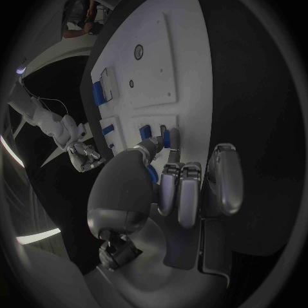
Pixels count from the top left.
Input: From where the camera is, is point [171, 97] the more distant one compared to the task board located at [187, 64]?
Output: yes
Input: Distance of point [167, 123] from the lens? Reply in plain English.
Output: The camera is 14.0 centimetres from point [167, 123].
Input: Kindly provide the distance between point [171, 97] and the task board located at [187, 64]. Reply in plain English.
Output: Close to 4.4 centimetres.
